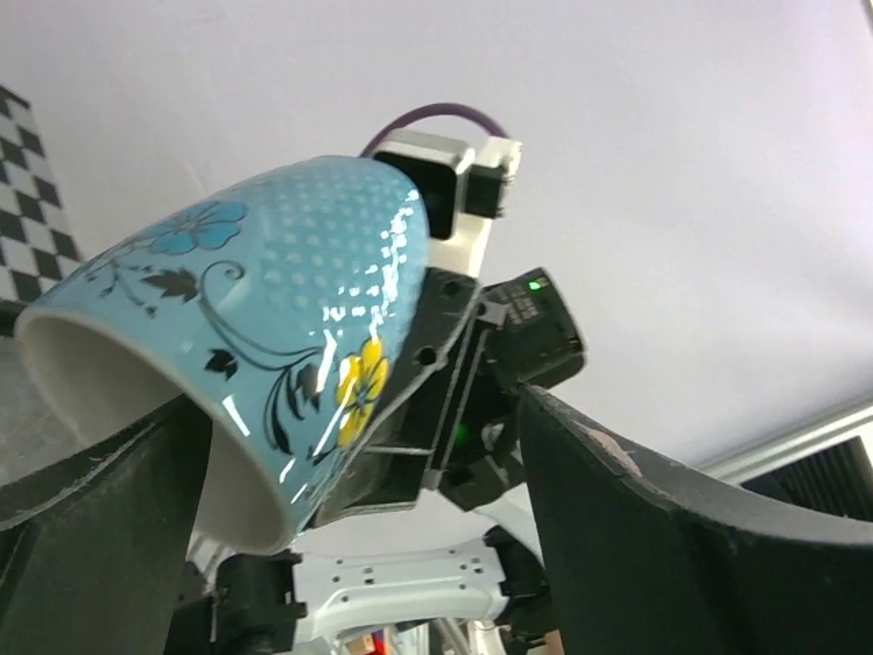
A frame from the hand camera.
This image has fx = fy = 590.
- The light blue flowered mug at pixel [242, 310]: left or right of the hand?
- Left for the light blue flowered mug at pixel [242, 310].
